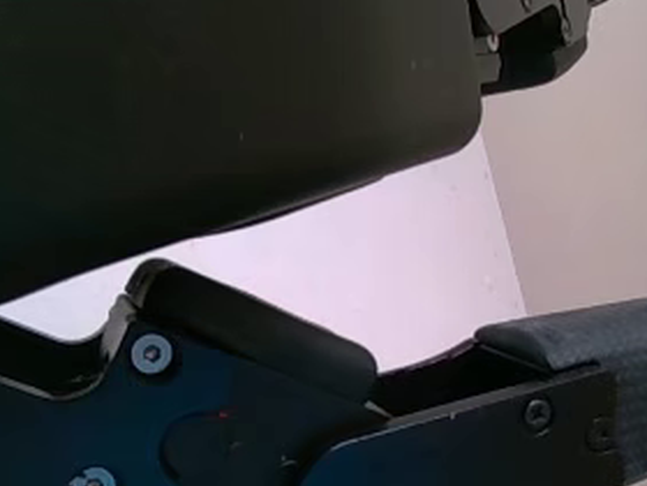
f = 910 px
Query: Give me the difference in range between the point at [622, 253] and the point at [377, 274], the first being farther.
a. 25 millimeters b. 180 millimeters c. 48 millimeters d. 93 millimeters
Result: b
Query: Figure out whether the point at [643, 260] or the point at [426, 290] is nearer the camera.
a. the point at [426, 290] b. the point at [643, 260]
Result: a
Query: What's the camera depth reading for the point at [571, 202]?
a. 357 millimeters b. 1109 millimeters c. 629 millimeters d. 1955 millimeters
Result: c
